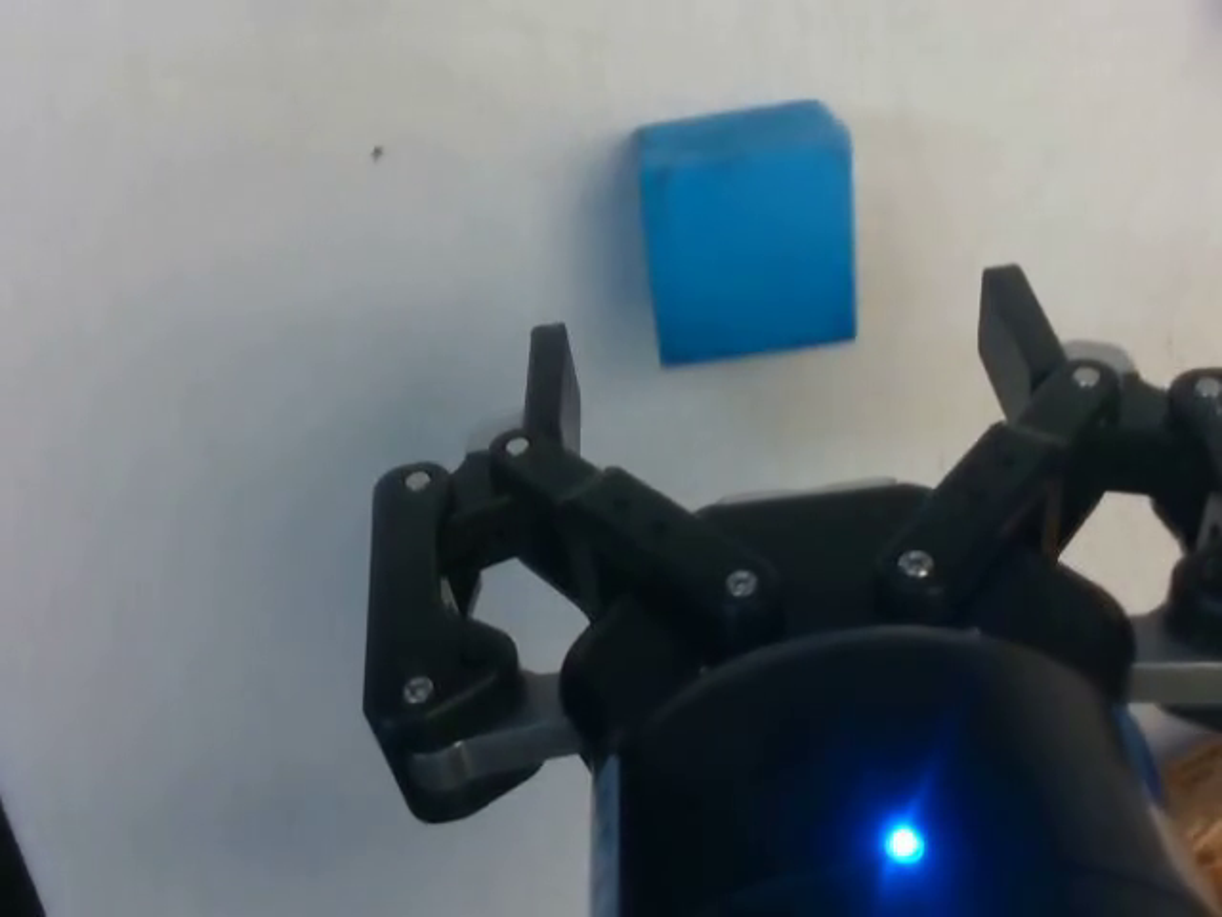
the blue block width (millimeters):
50
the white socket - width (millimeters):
Not in view
